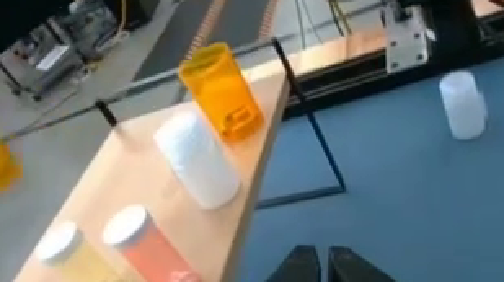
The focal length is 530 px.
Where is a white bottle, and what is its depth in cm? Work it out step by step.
Position in the image: (460, 96)
Edge pixels: (457, 73), (473, 137)
Apparent span = sqrt((473 - 457)^2 + (137 - 73)^2) = 66 px
Physical span: about 6.6 cm
Distance from the camera = focal length * physical span / apparent span = 530 * 6.6 / 66 = 53.0 cm
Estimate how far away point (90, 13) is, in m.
4.25
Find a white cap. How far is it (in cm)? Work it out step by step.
Position in the image: (62, 238)
Edge pixels: (41, 261), (75, 226)
Apparent span = sqrt((75 - 41)^2 + (261 - 226)^2) = 49 px
Physical span: about 2.6 cm
Distance from the camera = focal length * physical span / apparent span = 530 * 2.6 / 49 = 28.1 cm
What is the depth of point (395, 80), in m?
0.63
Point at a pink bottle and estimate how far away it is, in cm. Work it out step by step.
Position in the image: (134, 235)
Edge pixels: (138, 273), (168, 243)
Apparent span = sqrt((168 - 138)^2 + (273 - 243)^2) = 42 px
Physical span: about 2.3 cm
Distance from the camera = focal length * physical span / apparent span = 530 * 2.3 / 42 = 29.0 cm
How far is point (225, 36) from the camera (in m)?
3.23
